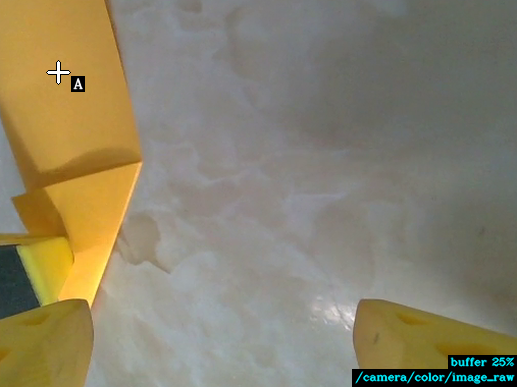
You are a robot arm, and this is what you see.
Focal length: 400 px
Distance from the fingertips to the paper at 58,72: 6.7 in.
